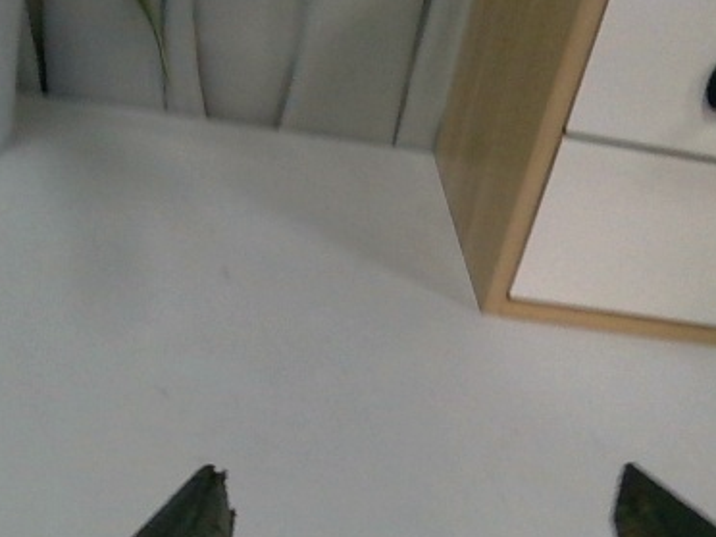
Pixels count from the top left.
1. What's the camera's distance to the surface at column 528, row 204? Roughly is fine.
43 cm
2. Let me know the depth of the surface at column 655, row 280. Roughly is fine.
45 cm
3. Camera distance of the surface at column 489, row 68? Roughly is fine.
53 cm
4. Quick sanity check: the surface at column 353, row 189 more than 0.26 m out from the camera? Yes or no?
yes
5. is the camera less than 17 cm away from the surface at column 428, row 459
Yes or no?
no
